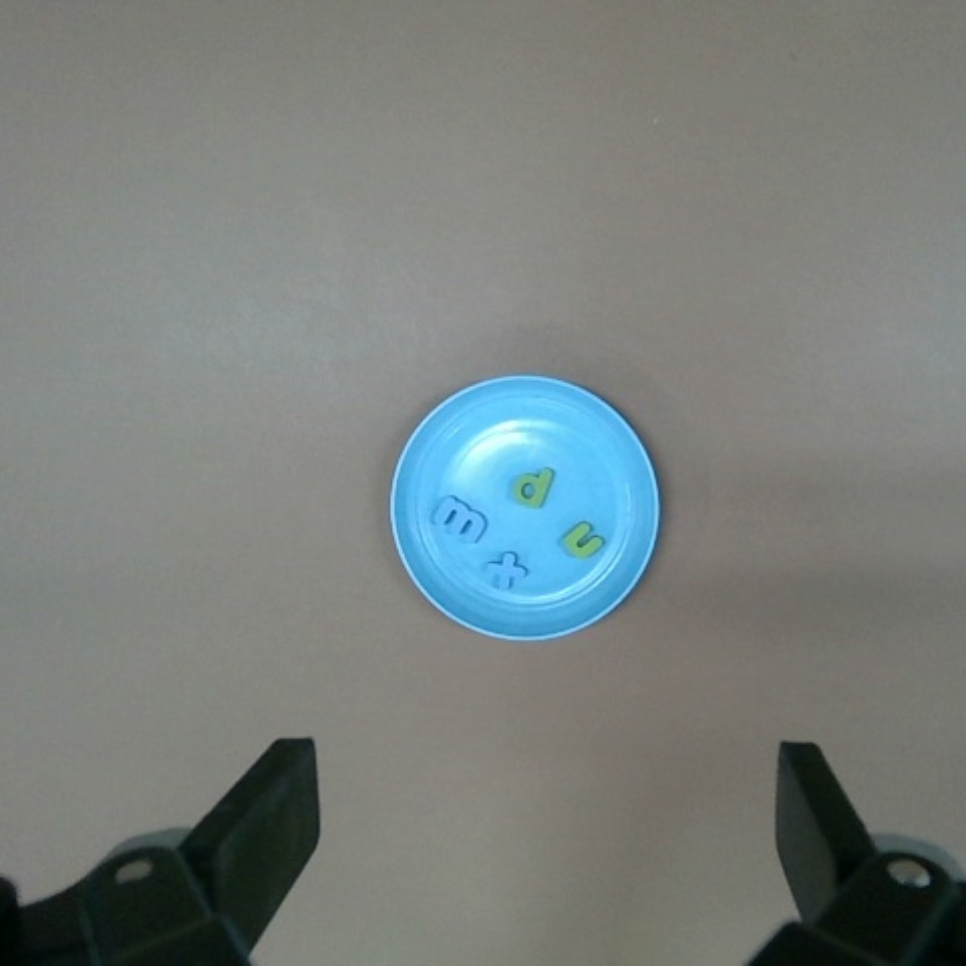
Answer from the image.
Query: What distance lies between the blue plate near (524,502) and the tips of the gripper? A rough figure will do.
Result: 44 centimeters
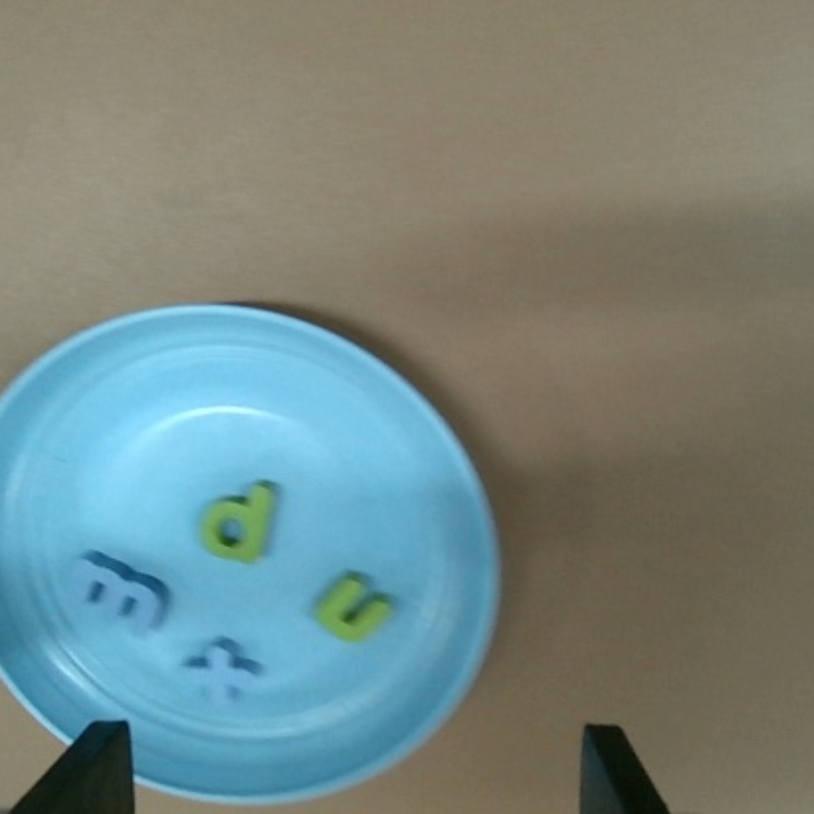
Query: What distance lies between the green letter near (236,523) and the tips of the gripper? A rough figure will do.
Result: 15 centimeters
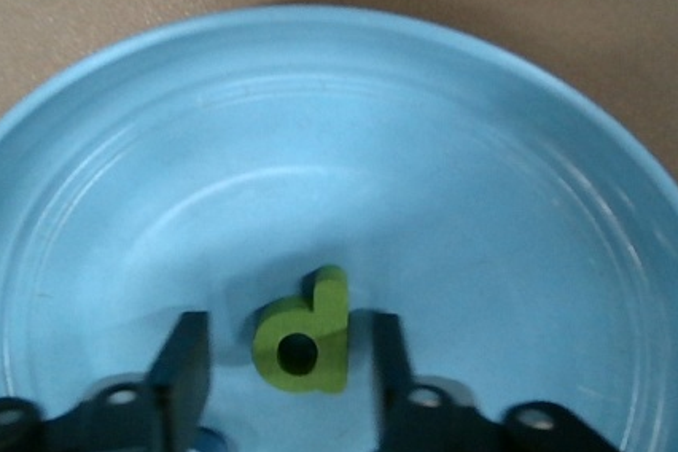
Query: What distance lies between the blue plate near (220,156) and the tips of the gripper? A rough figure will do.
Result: 6 centimeters
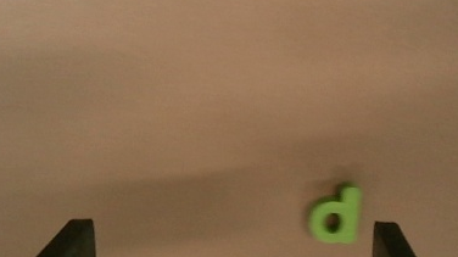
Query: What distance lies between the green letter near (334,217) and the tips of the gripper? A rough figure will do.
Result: 10 centimeters
